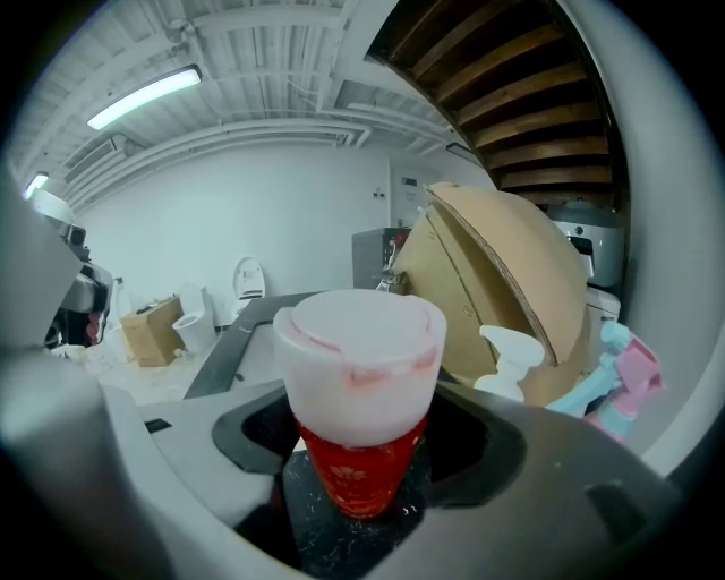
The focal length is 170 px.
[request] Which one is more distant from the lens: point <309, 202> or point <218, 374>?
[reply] point <309, 202>
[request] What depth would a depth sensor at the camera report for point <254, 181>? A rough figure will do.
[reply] about 1.8 metres
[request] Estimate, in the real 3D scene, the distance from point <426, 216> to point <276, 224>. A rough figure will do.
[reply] about 2.3 metres
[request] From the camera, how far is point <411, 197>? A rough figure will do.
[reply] about 2.6 metres
